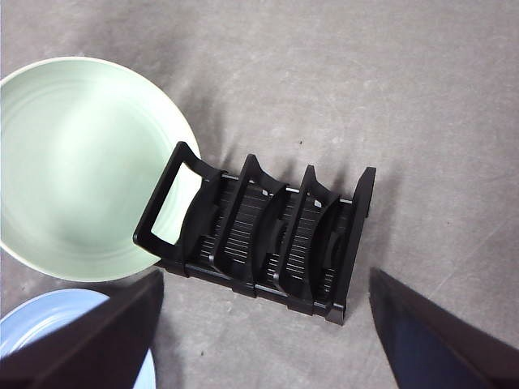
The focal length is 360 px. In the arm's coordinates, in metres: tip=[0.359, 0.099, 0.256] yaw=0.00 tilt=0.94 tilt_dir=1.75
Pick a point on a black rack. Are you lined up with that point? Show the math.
Black rack: pixel (258, 237)
Going straight down, the gripper lands at: (326, 364)
Error right in the image ≈ -0.052 m
Error up in the image ≈ 0.104 m
Image right, in the arm's axes = (cos(yaw), sin(yaw)) = (cos(0.00), sin(0.00)) = (1.000, 0.000)
Image up, in the arm's axes = (-sin(yaw), cos(yaw)) = (0.000, 1.000)
Move = error right * image right + error up * image up = -0.052 * (1.000, 0.000) + 0.104 * (0.000, 1.000) = (-0.052, 0.104) m
Goal = tip + move = (0.359, 0.099) + (-0.052, 0.104) = (0.307, 0.203) m
Length of the move = sqrt((-0.052)^2 + 0.104^2) = 0.116 m
Lined up (within 0.02 m)? 0.116 >= 0.02, so no
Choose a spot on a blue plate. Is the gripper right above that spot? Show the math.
Blue plate: pixel (49, 311)
Going straight down, the gripper lands at: (326, 364)
Error right in the image ≈ -0.269 m
Error up in the image ≈ 0.050 m
Image right, in the arm's axes = (cos(yaw), sin(yaw)) = (cos(0.00), sin(0.00)) = (1.000, 0.000)
Image up, in the arm's axes = (-sin(yaw), cos(yaw)) = (0.000, 1.000)
Move = error right * image right + error up * image up = -0.269 * (1.000, 0.000) + 0.050 * (0.000, 1.000) = (-0.269, 0.050) m
Goal = tip + move = (0.359, 0.099) + (-0.269, 0.050) = (0.090, 0.149) m
Length of the move = sqrt((-0.269)^2 + 0.050^2) = 0.274 m
Lined up (within 0.02 m)? 0.274 >= 0.02, so no
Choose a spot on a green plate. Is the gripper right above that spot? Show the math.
Green plate: pixel (91, 131)
Going straight down, the gripper lands at: (326, 364)
Error right in the image ≈ -0.195 m
Error up in the image ≈ 0.190 m
Image right, in the arm's axes = (cos(yaw), sin(yaw)) = (cos(0.00), sin(0.00)) = (1.000, 0.000)
Image up, in the arm's axes = (-sin(yaw), cos(yaw)) = (0.000, 1.000)
Move = error right * image right + error up * image up = -0.195 * (1.000, 0.000) + 0.190 * (0.000, 1.000) = (-0.195, 0.190) m
Goal = tip + move = (0.359, 0.099) + (-0.195, 0.190) = (0.164, 0.289) m
Length of the move = sqrt((-0.195)^2 + 0.190^2) = 0.272 m
Lined up (within 0.02 m)? 0.272 >= 0.02, so no
